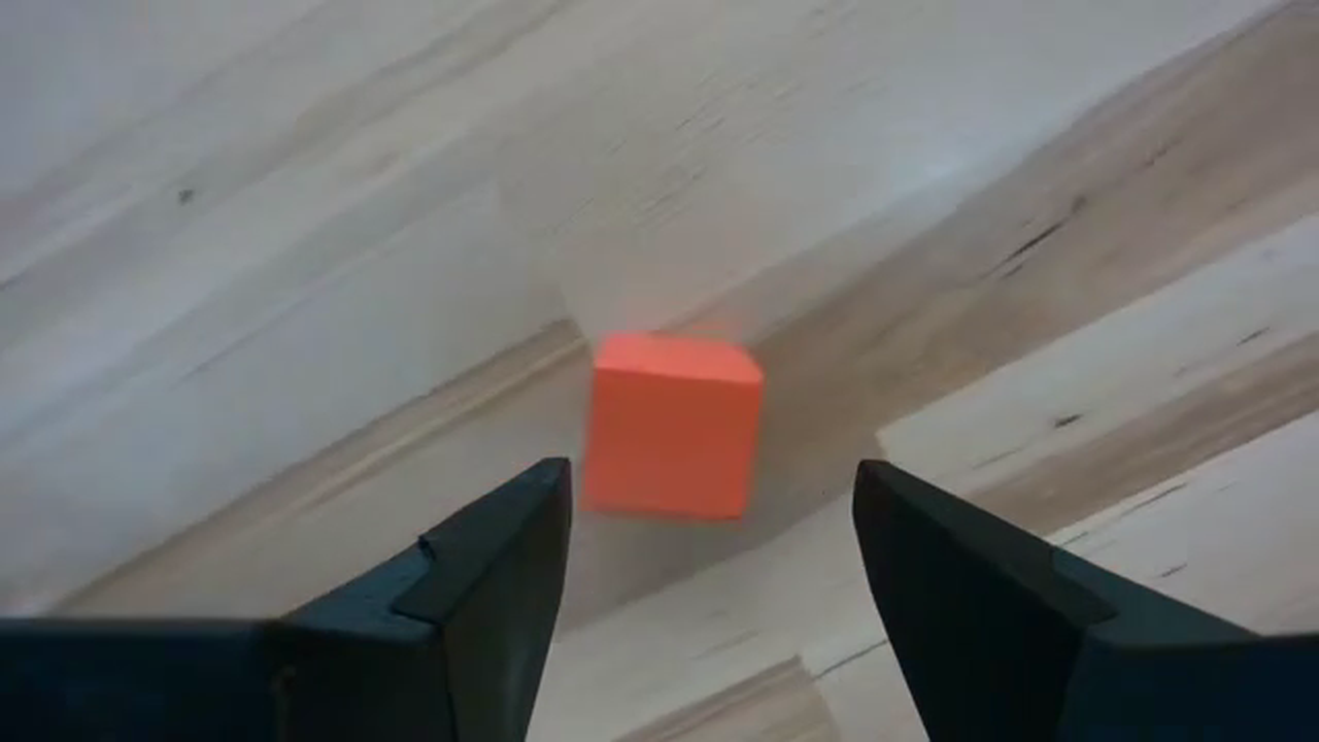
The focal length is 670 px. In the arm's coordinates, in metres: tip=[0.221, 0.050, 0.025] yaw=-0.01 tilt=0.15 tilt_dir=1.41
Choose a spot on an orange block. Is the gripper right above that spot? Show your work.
Orange block: pixel (670, 429)
Going straight down, the gripper lands at: (720, 474)
Gap right in the image ≈ -0.009 m
Gap up in the image ≈ 0.009 m
Image right, in the arm's axes = (cos(yaw), sin(yaw)) = (cos(-0.01), sin(-0.01)) = (1.000, -0.010)
Image up, in the arm's axes = (-sin(yaw), cos(yaw)) = (0.010, 1.000)
Move = gap right × image right + gap up × image up = -0.009 × (1.000, -0.010) + 0.009 × (0.010, 1.000) = (-0.009, 0.009) m
Target = tip + move = (0.221, 0.050) + (-0.009, 0.009) = (0.212, 0.059) m
Distance to move = √((-0.009)² + 0.009²) = 0.013 m
Lined up (within 0.02 m)? 0.013 < 0.02, so yes
